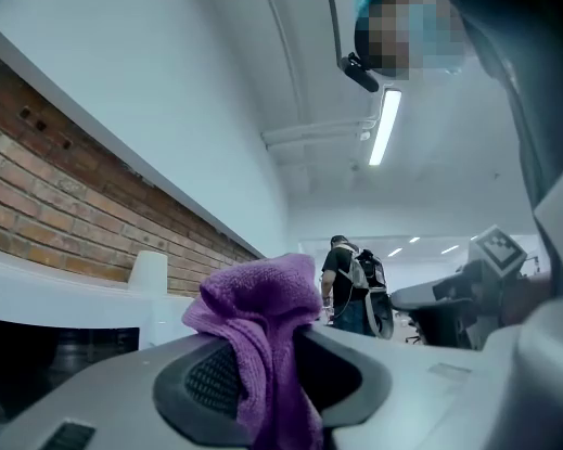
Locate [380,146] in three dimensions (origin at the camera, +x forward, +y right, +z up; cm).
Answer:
(202.0, 134.7, 108.3)

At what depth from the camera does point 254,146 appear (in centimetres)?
161.6

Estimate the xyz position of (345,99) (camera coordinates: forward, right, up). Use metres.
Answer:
(1.791, 0.821, 1.594)

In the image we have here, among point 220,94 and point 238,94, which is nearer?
point 220,94

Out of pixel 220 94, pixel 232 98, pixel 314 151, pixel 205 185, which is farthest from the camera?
pixel 314 151

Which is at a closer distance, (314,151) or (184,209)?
(184,209)

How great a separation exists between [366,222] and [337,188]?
868 mm

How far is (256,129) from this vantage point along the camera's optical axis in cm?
171.3

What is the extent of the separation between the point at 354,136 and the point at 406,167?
5.428ft

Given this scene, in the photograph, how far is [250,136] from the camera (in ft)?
4.93

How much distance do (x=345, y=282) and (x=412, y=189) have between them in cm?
296.6

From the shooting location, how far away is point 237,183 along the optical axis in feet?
3.94

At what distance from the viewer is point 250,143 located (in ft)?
4.93

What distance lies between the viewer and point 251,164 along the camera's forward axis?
1.49m

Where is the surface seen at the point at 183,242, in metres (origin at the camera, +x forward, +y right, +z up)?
(0.798, -0.529, -0.086)

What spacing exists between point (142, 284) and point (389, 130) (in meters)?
2.65

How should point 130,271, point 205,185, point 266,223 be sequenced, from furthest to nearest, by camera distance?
point 266,223 → point 205,185 → point 130,271

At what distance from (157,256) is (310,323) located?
62.1cm

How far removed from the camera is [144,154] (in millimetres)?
460

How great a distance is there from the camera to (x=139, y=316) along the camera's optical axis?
0.13 m

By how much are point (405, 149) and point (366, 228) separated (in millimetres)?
1553

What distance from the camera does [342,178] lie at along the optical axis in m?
2.96

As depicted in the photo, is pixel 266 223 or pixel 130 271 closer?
pixel 130 271
